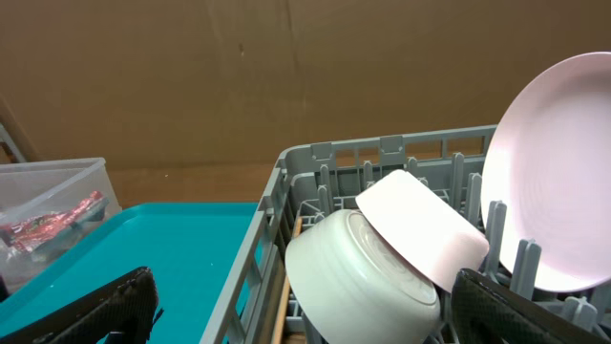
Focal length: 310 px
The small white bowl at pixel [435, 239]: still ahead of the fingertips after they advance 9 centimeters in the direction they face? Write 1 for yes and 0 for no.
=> 1
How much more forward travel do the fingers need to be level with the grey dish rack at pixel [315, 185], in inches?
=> Approx. 12.9 inches.
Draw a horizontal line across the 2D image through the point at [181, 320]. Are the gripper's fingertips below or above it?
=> Above.
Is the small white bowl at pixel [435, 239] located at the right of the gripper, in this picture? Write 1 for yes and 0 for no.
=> 1
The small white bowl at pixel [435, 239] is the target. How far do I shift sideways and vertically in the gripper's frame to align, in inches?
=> 3.7 inches to the right / 2.5 inches down.
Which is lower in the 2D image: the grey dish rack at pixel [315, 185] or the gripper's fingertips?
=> The gripper's fingertips.
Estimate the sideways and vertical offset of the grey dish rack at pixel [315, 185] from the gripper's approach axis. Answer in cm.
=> 1.6 centimeters to the right / 13.5 centimeters down.
